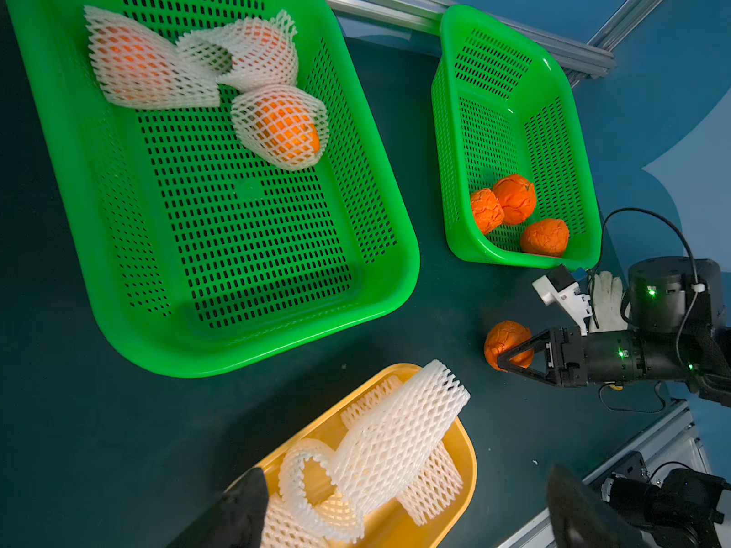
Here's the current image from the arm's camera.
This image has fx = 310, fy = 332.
Which is farther from the fingertips of the gripper in this image, the green perforated basket seen at 237,257 or the orange seen at 514,191? Format: JSON
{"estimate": "orange"}
Which lateral direction should the end effector move to line up with the yellow tray seen at 389,528? Format: JSON
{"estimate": "left"}
Which way does the orange seen at 514,191 have to go in the picture to reach the yellow tray seen at 389,528? Up or down? Format: JSON
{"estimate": "down"}
So if the arm pushes the gripper 4.1 inches forward, do the fingertips end up past the yellow tray seen at 389,528 or not? Format: JSON
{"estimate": false}
